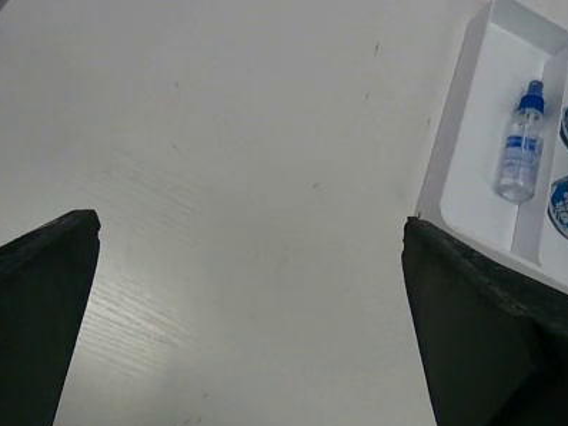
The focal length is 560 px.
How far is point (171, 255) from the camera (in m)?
0.409
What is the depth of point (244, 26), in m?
0.500
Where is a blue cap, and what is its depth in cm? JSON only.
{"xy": [531, 101], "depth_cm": 53.6}
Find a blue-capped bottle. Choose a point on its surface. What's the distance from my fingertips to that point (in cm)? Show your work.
Where the fingertips would meet: at (246, 227), depth ≈ 14.9 cm
Blue-capped bottle: at (521, 158), depth ≈ 51.2 cm
Forward = object depth − fingertip depth = 51.2 − 14.9 = 36.3 cm
Right of the fingertips ≈ 23.7 cm
Down from the fingertips ≈ -2.2 cm
Total distance = √(forward² + right² + down²) = √(36.3² + 23.7² + (-2.2)²) = 43.4 cm
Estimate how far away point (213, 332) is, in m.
0.397
